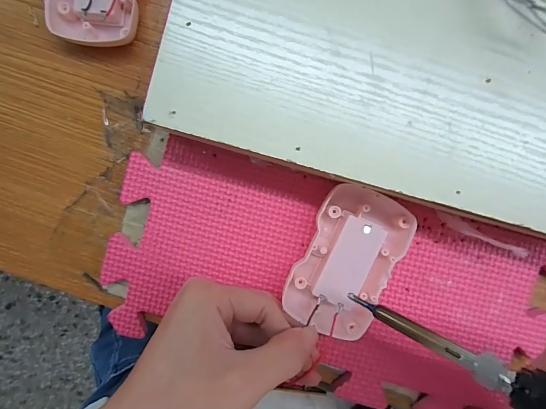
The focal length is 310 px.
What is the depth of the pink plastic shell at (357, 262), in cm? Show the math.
Opposite edges: (385, 195), (317, 331)
Actual size ≈ 9.4 cm
Apparent size = √((385 - 317)² + (331 - 195)²) = 152 px
Depth = focal length × actual size / apparent size = 310 × 9.4 / 152 = 19.2 cm
